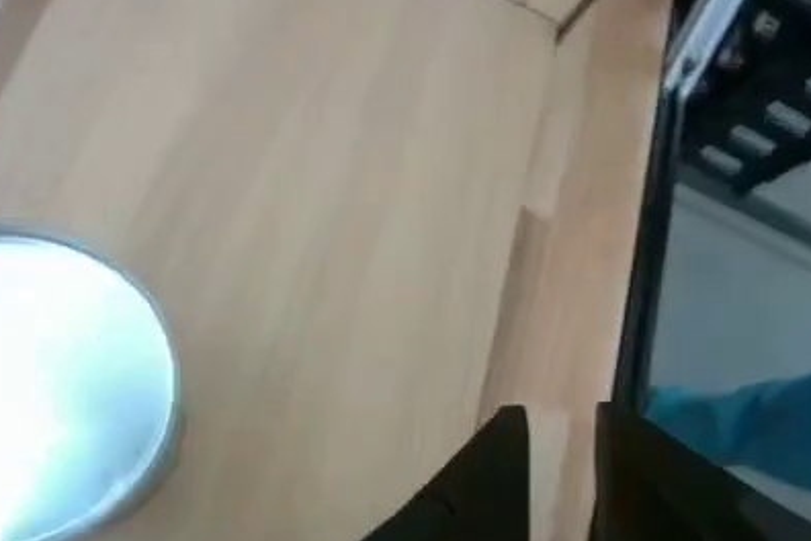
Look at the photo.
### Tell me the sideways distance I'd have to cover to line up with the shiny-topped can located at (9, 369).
left 10.7 cm

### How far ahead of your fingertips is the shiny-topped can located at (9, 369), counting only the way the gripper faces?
2.1 cm

